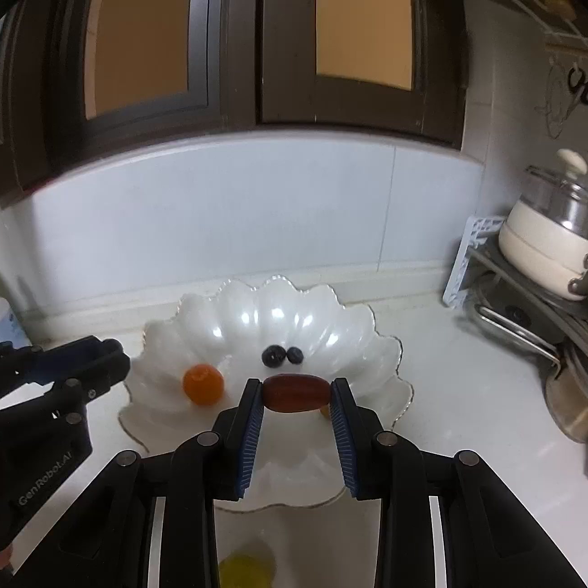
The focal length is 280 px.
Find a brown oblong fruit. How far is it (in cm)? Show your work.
Location: (286, 392)
Edges: (296, 374), (296, 412)
Apparent span = 412 - 374 = 38 px
Real span ~ 1.7 cm
Distance = focal length * real span / apparent span = 280 * 1.7 / 38 = 12.5 cm
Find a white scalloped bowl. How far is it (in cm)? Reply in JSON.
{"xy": [228, 329], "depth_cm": 34.5}
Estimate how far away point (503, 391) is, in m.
0.287
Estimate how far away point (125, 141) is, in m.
0.317
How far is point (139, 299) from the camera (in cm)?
36.1
